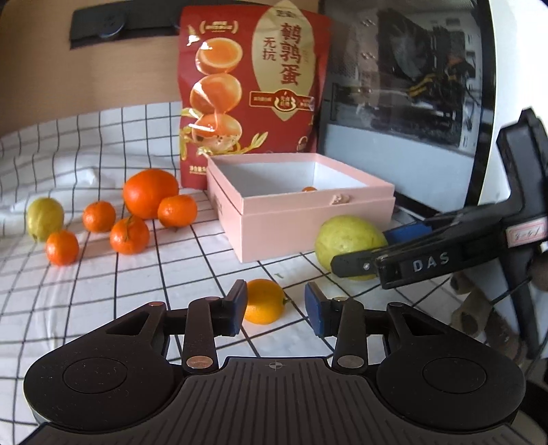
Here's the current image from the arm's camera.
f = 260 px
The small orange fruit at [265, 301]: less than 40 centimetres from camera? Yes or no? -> yes
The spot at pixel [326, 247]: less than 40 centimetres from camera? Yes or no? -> yes
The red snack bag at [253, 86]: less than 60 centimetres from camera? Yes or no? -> yes
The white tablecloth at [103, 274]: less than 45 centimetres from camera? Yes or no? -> yes
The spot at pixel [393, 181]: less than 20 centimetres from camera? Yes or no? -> no
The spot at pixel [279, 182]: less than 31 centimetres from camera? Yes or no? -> no
